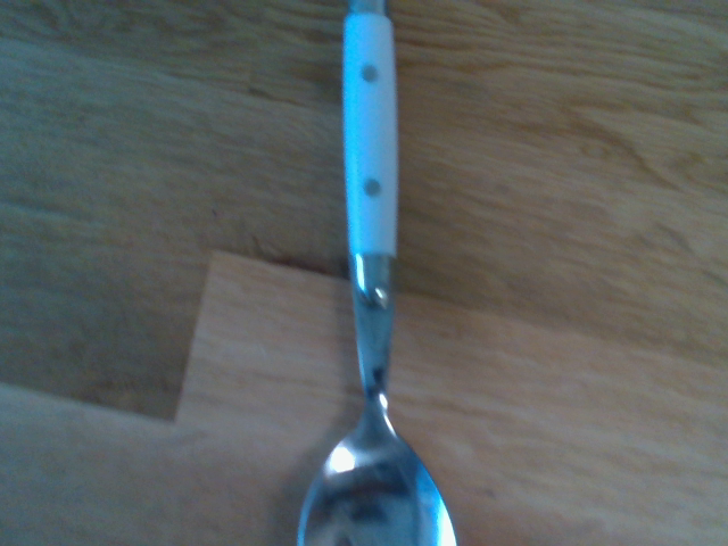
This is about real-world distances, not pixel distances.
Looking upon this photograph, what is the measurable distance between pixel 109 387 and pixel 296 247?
0.226 feet

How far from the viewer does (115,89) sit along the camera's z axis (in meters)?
0.222

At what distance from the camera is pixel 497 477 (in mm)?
206

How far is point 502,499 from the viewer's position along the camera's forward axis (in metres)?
0.204

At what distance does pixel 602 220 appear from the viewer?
0.220 m

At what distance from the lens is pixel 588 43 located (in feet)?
0.755

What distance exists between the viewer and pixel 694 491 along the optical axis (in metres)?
0.207

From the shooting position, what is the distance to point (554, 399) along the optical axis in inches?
8.27

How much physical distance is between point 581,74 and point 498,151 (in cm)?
3.8

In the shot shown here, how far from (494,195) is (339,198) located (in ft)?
0.162

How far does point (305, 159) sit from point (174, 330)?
0.219 ft

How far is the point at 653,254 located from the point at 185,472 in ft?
0.517

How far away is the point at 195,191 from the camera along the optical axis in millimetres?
217

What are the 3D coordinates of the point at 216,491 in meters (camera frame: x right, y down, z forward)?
(-0.043, 0.066, 0.202)

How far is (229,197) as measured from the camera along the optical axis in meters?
0.217

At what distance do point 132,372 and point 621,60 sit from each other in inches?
7.26

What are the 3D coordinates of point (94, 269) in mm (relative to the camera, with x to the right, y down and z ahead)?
(-83, 1, 212)

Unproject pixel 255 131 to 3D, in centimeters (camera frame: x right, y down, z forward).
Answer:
(-3.5, -4.3, 22.2)
